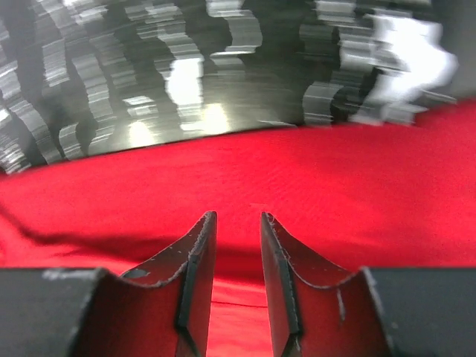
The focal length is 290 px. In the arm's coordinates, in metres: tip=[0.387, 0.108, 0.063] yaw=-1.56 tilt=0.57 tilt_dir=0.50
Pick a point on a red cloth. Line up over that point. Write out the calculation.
Red cloth: pixel (372, 196)
Where the gripper would land: (259, 184)
Gap right in the picture: about 0.070 m
Gap up in the picture: about 0.000 m
Picture right, in the arm's axes = (cos(yaw), sin(yaw)) = (cos(-1.56), sin(-1.56)) = (0.011, -1.000)
Picture up, in the arm's axes = (-sin(yaw), cos(yaw)) = (1.000, 0.011)
Move = gap right * picture right + gap up * picture up = 0.070 * (0.011, -1.000) + 0.000 * (1.000, 0.011) = (0.001, -0.070) m
Target = tip + move = (0.387, 0.108) + (0.001, -0.070) = (0.388, 0.038) m
Distance to move = sqrt(0.001^2 + (-0.070)^2) = 0.070 m
Lined up before the move (within 0.02 m)? 0.070 >= 0.02, so no
